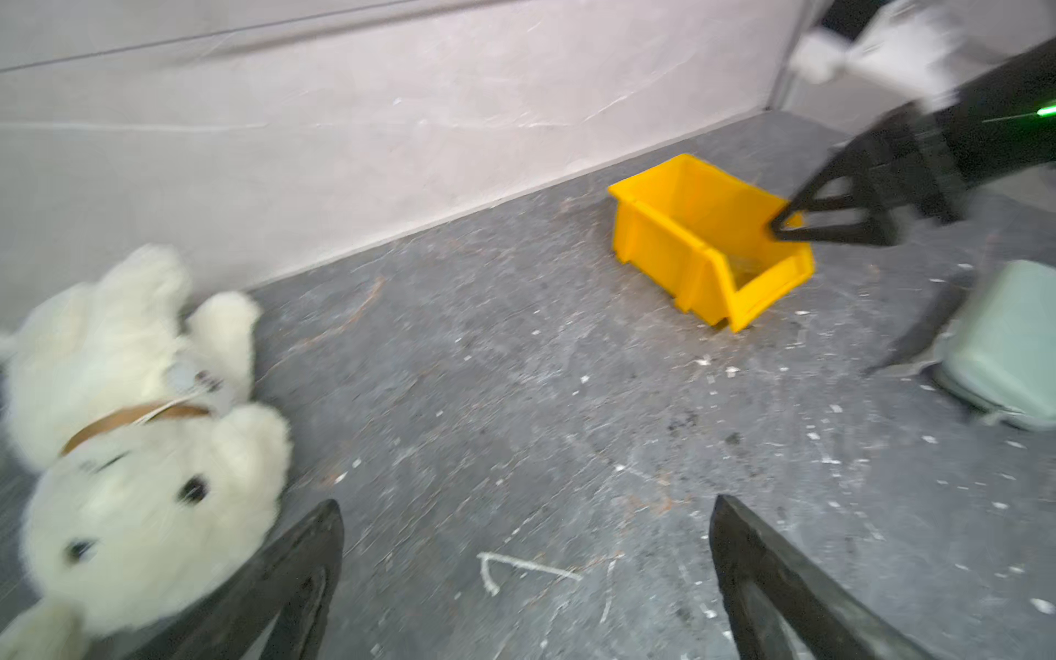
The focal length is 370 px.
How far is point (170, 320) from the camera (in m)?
0.280
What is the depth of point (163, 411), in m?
0.243
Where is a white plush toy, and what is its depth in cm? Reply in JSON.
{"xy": [130, 446], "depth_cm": 21.6}
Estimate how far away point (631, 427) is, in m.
0.312
